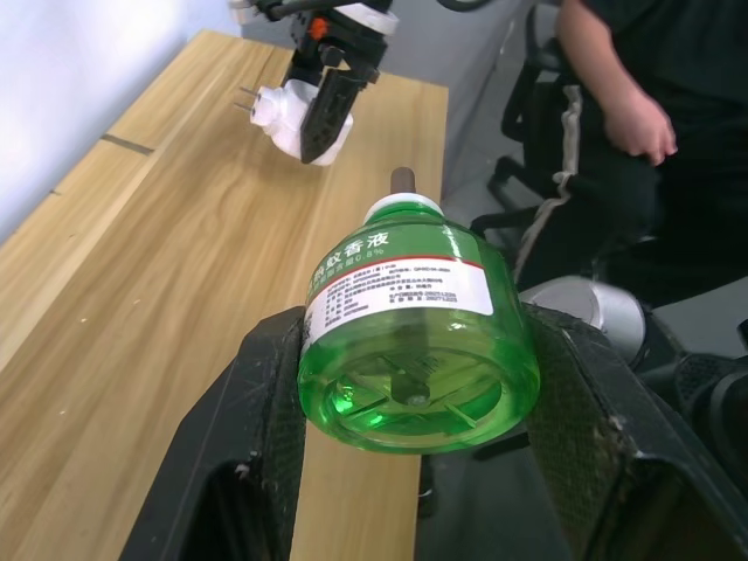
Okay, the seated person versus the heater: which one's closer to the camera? The heater
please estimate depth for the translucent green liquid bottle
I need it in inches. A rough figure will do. 3 in
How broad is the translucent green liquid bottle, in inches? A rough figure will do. 2 in
